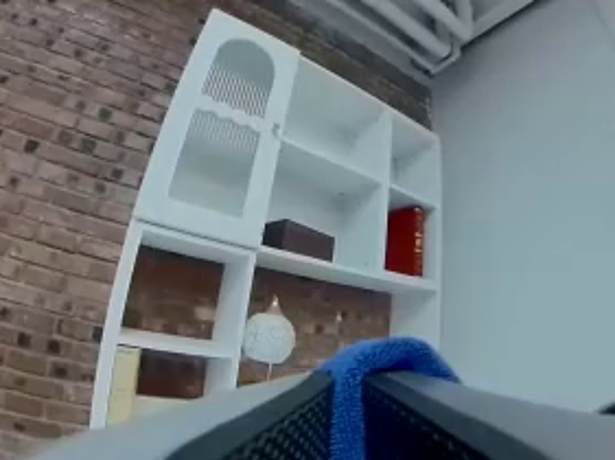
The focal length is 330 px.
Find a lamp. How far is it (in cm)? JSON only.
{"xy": [270, 338], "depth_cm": 75.9}
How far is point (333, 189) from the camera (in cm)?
119.9
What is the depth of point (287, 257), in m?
0.849
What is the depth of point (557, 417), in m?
0.065
